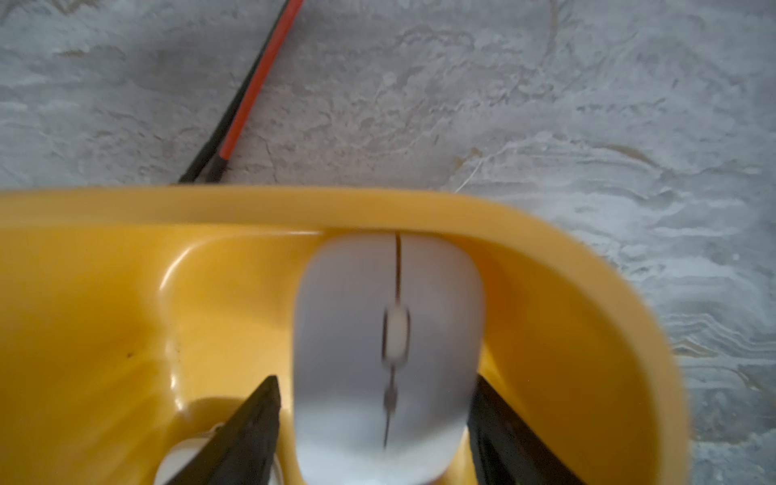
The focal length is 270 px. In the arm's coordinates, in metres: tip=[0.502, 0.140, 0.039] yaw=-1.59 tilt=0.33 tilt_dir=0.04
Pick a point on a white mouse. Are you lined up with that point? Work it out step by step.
White mouse: pixel (389, 314)
Spot straight below the gripper: (378, 392)
Gap right in the picture ≈ 0.002 m
Gap up in the picture ≈ 0.035 m
Picture right, in the arm's axes = (cos(yaw), sin(yaw)) = (cos(-1.59), sin(-1.59)) = (-0.019, -1.000)
Picture up, in the arm's axes = (-sin(yaw), cos(yaw)) = (1.000, -0.019)
Move = gap right × picture right + gap up × picture up = 0.002 × (-0.019, -1.000) + 0.035 × (1.000, -0.019) = (0.035, -0.003) m
Target = tip + move = (0.502, 0.140) + (0.035, -0.003) = (0.537, 0.137) m
Length of the move = √(0.035² + (-0.003)²) = 0.035 m
Lined up (within 0.02 m)? 0.035 ≥ 0.02, so no
